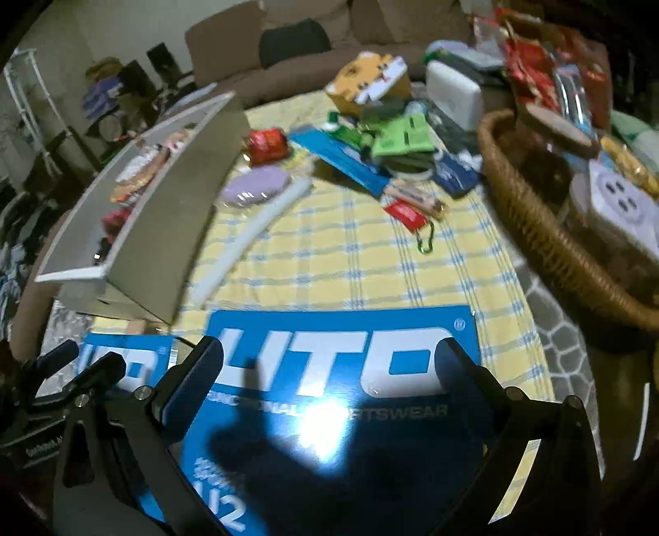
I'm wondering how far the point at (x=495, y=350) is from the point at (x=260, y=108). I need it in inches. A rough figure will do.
27 in

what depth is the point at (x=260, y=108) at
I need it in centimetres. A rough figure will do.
54 cm

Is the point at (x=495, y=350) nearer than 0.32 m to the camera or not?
yep

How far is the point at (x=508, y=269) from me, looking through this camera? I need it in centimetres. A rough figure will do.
19 cm

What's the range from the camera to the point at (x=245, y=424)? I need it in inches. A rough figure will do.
4 in

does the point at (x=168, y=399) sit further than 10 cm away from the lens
nope

